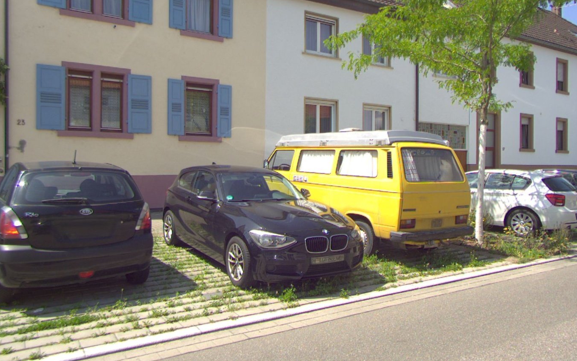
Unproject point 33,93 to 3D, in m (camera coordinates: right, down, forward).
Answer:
(-6.19, -2.03, 9.70)

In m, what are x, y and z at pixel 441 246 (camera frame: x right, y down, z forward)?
(2.71, 1.12, 7.73)

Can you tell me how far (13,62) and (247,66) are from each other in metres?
6.41

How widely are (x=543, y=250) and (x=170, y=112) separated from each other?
930 centimetres

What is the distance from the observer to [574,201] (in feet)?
31.7

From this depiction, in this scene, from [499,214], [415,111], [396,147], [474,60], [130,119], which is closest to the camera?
[396,147]

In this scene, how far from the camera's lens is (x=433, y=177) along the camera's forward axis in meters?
7.66

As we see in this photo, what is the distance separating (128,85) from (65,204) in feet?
24.7

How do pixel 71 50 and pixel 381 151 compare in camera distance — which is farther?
pixel 71 50

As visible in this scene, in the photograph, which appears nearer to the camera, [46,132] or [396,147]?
[396,147]

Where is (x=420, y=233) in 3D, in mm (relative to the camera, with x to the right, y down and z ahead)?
(1970, 753, 6494)

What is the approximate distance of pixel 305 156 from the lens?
8.36 metres

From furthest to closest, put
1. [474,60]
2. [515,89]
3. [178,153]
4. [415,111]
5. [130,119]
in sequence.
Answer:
[515,89], [415,111], [178,153], [130,119], [474,60]

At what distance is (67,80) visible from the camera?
10655mm

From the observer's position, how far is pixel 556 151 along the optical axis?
2349 centimetres

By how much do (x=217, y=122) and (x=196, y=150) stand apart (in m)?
1.02

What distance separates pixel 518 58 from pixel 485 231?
3768 mm

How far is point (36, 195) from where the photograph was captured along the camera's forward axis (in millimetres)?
4339

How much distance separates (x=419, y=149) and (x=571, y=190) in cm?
469

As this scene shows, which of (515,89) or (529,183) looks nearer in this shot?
(529,183)

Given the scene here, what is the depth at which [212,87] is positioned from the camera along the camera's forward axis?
1242cm

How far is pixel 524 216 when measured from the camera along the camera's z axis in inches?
374

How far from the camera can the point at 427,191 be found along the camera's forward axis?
663cm
